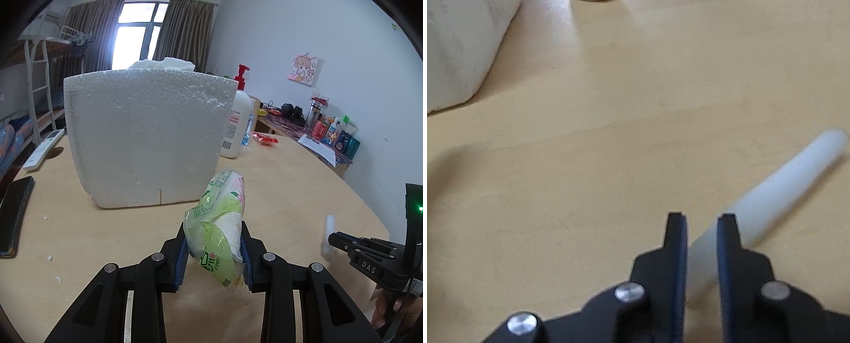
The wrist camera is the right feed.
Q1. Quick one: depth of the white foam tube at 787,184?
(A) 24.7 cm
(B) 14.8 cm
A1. (B)

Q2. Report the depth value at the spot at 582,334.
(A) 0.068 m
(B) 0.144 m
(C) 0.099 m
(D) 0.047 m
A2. (A)

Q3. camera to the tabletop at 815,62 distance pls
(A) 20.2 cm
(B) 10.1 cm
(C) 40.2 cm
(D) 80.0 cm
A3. (A)

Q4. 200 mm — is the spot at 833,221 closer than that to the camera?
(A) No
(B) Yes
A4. (B)

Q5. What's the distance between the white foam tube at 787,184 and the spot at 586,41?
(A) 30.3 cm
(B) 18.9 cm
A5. (B)

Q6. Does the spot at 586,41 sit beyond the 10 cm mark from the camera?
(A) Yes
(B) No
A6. (A)

